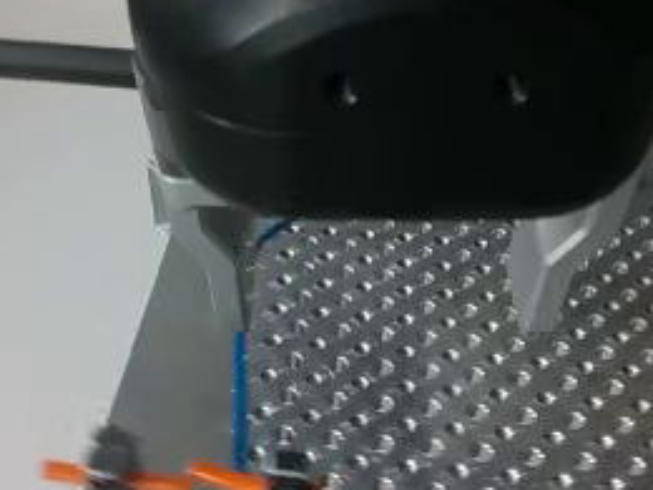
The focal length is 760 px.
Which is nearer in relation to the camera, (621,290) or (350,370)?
(350,370)

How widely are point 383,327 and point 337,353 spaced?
27 mm

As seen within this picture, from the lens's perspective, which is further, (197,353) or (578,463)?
(197,353)

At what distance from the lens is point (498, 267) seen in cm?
38.8

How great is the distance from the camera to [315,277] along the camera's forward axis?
1.241ft

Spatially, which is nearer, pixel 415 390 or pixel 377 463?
pixel 377 463

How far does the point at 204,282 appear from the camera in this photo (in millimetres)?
373

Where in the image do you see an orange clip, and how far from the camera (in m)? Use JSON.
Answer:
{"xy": [229, 478], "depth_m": 0.111}

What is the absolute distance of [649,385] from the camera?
1.098 feet

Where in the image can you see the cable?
(237,413)

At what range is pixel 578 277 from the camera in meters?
0.39

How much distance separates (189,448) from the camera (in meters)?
0.30

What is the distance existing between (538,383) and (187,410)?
6.00 inches

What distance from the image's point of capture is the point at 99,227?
0.48 m

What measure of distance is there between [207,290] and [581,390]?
0.585 ft

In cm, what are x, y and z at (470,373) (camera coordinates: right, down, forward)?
(6.4, 5.7, 33.8)

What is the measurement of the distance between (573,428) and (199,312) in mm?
174

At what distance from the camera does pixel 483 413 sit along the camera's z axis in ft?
1.06

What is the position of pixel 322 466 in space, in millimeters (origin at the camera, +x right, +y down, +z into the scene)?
(-1, 87, 297)
